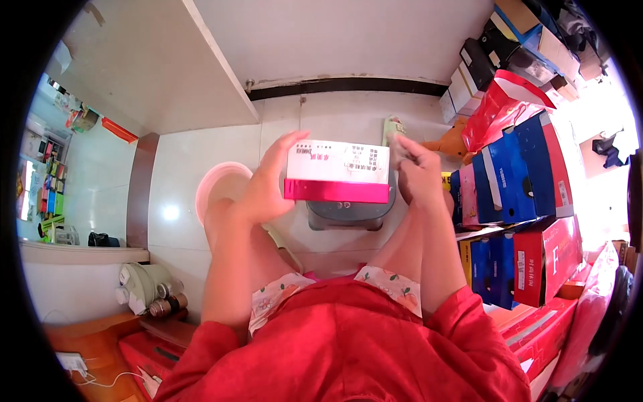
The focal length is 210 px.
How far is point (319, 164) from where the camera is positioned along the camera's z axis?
1.004ft

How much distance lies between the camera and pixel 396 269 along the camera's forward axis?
45.6cm

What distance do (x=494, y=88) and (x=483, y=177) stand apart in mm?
296

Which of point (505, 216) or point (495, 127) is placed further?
point (495, 127)

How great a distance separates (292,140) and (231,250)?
17.9 cm

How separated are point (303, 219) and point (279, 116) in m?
0.54

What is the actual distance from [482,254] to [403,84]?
0.90 meters

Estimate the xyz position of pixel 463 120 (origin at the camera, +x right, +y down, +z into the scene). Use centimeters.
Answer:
(58.9, -35.9, 72.9)

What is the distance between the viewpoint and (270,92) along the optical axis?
0.92 m

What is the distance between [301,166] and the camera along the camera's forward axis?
30.3 centimetres

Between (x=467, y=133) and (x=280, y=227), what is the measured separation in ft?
2.87

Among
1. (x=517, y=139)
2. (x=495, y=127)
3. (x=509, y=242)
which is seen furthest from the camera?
(x=495, y=127)

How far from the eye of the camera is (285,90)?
92.7 cm

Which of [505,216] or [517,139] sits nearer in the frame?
[517,139]

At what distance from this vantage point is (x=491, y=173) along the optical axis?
1.343 feet

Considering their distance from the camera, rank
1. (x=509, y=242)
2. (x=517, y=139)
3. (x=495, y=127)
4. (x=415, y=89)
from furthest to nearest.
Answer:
(x=415, y=89), (x=495, y=127), (x=509, y=242), (x=517, y=139)

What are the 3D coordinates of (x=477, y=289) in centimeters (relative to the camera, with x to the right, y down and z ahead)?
(47.3, 28.6, 49.8)

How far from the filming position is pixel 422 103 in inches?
39.07

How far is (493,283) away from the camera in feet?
1.37

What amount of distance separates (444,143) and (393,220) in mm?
398

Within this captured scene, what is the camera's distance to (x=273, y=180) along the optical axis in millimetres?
269

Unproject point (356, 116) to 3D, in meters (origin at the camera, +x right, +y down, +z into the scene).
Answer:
(0.120, -0.406, 0.924)
